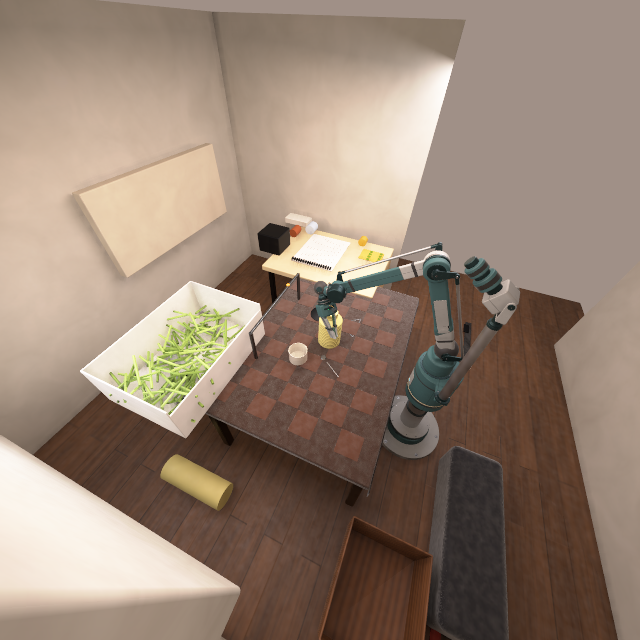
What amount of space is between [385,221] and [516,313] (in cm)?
208.9

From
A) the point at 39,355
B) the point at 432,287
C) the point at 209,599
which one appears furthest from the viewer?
the point at 39,355

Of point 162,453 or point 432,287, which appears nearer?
point 432,287

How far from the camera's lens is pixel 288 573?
1778mm

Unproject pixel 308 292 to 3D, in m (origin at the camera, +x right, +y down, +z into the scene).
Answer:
(-0.107, -0.256, 2.589)

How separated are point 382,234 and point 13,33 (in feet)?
9.790

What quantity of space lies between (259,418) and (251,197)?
2.929 m

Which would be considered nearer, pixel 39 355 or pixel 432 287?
pixel 432 287

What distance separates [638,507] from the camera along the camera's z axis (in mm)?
1749

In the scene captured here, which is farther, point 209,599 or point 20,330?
point 20,330

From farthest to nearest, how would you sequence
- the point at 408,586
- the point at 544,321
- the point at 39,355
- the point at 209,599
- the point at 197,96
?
the point at 544,321, the point at 197,96, the point at 39,355, the point at 408,586, the point at 209,599

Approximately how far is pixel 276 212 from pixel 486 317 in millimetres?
2979

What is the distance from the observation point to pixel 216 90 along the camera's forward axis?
2770 mm

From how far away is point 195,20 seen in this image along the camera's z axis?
236.1 centimetres

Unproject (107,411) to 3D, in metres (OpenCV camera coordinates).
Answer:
(-1.896, 0.816, 2.476)

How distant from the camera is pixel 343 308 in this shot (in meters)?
2.448

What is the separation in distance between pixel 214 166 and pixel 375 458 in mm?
3054

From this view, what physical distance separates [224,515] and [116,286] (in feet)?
6.769

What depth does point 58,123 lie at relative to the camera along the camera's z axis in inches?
69.03

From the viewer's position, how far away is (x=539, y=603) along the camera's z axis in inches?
67.73

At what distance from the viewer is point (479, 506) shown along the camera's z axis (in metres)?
1.767

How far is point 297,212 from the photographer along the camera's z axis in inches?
136.90

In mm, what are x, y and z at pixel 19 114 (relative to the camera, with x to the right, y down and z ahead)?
(-1718, -1175, 1587)
